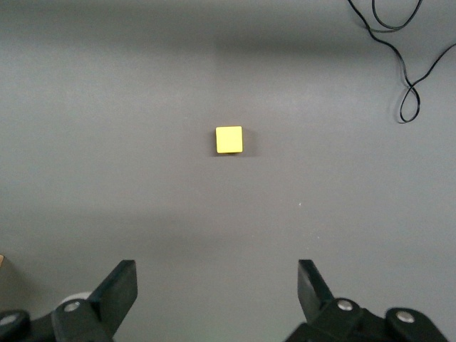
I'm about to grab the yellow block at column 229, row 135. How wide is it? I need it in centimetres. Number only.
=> 4.9
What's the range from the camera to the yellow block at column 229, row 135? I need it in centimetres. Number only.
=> 54.0
